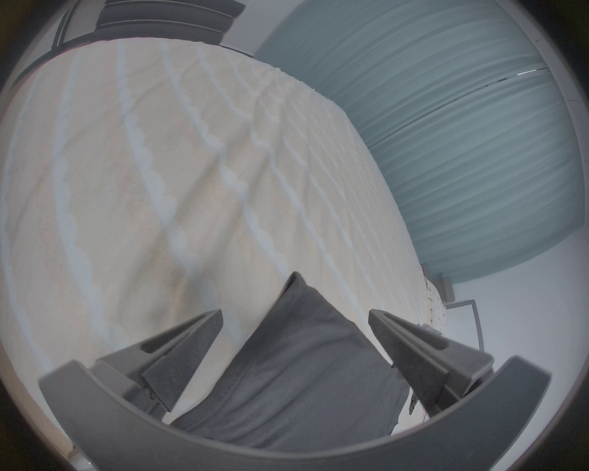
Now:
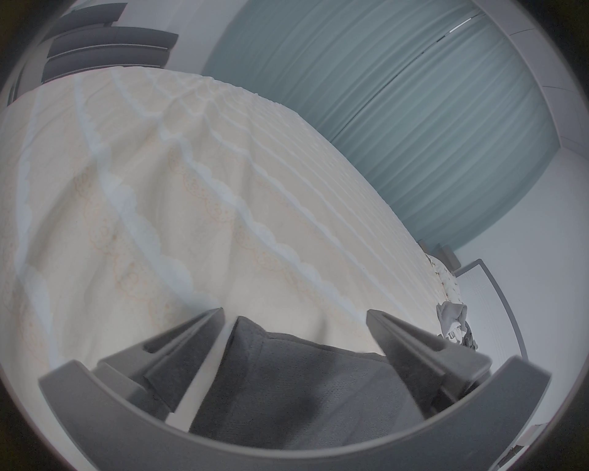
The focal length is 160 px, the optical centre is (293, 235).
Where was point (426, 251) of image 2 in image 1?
[427, 275]
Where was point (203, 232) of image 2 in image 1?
[281, 220]
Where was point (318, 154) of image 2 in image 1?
[355, 165]
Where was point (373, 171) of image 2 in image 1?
[400, 187]
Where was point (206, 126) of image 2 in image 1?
[280, 133]
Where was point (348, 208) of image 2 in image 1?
[366, 219]
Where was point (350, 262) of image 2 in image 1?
[355, 261]
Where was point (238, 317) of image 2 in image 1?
[293, 272]
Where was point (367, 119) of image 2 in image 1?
[409, 137]
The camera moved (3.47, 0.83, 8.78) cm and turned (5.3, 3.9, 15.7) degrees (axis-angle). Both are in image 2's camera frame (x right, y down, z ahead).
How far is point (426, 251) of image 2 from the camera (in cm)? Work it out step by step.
Match in image 1: (427, 275)
Lens distortion: too large to triangulate
Depth by eye ~ 142.2 cm
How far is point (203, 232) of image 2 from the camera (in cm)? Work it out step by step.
Match in image 1: (281, 220)
Lens distortion: too large to triangulate
Depth by eye ~ 10.4 cm
